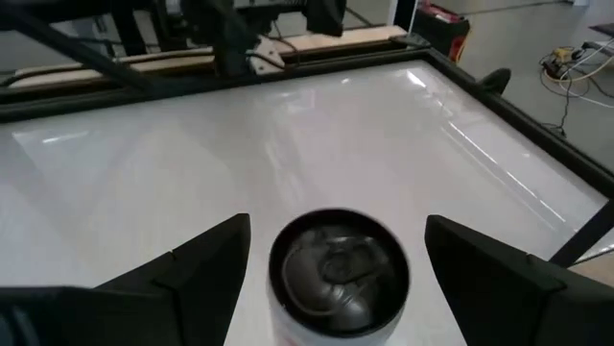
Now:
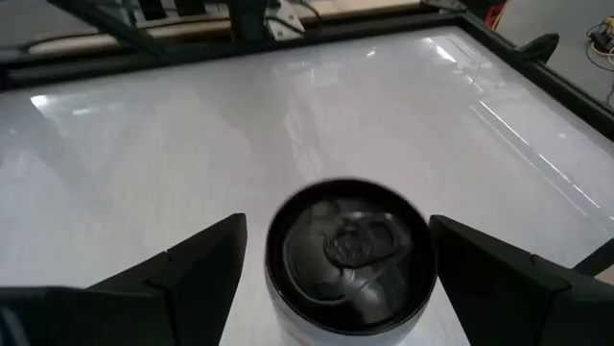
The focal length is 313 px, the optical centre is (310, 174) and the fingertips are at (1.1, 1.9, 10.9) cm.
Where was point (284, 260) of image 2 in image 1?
[284, 279]
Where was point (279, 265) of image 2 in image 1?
[279, 283]
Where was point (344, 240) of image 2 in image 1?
[333, 261]
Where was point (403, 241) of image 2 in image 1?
[381, 260]
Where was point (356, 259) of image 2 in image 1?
[343, 277]
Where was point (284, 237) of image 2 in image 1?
[283, 261]
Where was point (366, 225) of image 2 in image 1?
[350, 248]
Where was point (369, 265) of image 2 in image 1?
[353, 282]
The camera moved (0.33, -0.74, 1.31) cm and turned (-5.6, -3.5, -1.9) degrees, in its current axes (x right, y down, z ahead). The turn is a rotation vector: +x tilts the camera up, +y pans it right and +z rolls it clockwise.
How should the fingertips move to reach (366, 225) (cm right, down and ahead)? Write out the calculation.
Match in image 1: (350, 248)
Lens distortion: small
Corrected for the turn = (350, 248) rotated by (5.6, 3.5, 1.9) degrees = (367, 218)
Parallax in y = 218 - 225 = -7 px, too small to triangulate
Estimated depth: about 10.3 cm
Right of the camera = (x - centre x) * depth / focal length = (366 - 310) * 10.3 / 313 = 1.8 cm
Down from the camera = (y - centre y) * depth / focal length = (225 - 174) * 10.3 / 313 = 1.7 cm
Offset = (right, down, depth) - fingertips = (1.8, 1.7, 10.3) - (1.1, 1.9, 10.9) = (0.7, -0.2, -0.6) cm
Between the fingers? yes
